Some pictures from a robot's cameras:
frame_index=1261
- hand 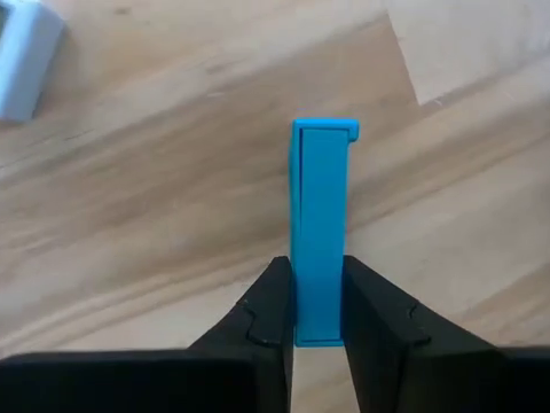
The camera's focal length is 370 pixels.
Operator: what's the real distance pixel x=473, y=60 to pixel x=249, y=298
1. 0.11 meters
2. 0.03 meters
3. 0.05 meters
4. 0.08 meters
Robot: 1. 0.11 meters
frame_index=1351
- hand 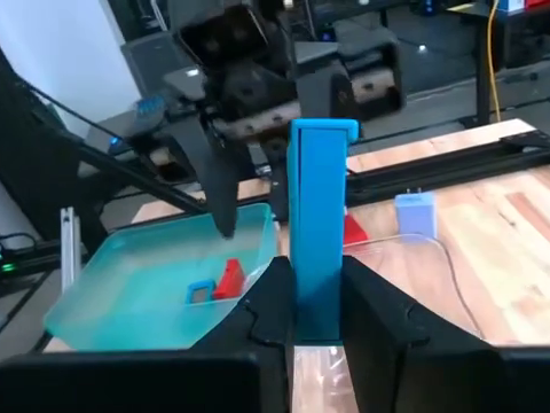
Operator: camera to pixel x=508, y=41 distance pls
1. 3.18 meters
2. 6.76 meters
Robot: 1. 3.18 meters
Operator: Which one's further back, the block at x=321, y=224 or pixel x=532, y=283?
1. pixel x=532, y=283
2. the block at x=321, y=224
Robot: 1. pixel x=532, y=283
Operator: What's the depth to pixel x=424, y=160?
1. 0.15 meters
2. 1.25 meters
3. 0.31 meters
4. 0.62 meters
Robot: 4. 0.62 meters
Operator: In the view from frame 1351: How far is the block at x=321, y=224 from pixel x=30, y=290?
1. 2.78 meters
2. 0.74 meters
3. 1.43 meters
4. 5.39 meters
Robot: 1. 2.78 meters
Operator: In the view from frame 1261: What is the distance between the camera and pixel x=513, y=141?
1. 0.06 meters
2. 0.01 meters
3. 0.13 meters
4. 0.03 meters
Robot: 3. 0.13 meters
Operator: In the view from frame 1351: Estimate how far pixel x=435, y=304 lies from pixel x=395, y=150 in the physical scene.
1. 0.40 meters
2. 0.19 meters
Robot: 1. 0.40 meters
